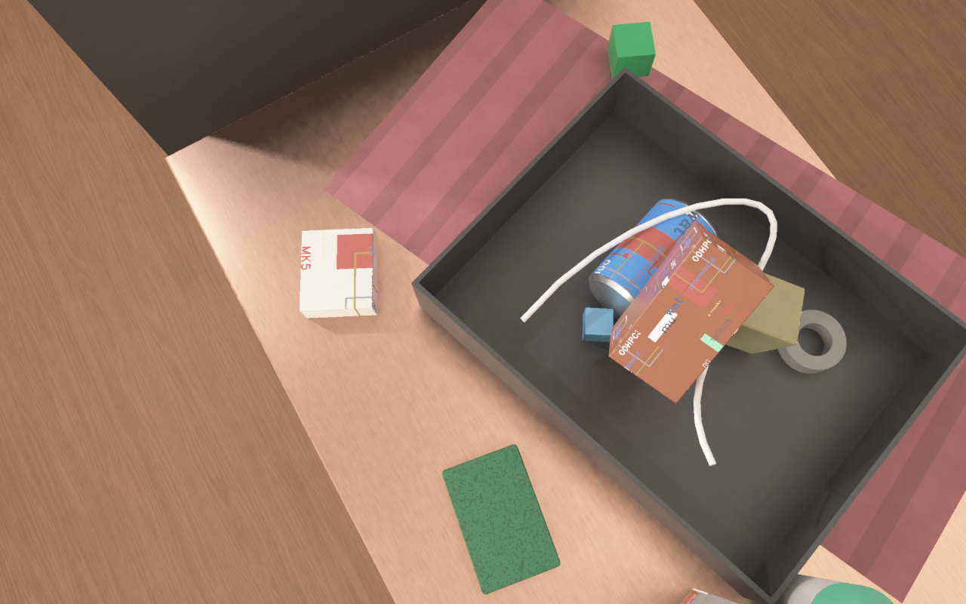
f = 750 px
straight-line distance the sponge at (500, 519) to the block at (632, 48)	49.0 cm
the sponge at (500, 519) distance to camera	66.0 cm
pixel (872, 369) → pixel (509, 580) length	39.8 cm
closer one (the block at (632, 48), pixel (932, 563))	Pixel (932, 563)
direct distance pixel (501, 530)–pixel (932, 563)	38.8 cm
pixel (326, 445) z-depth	71.5 cm
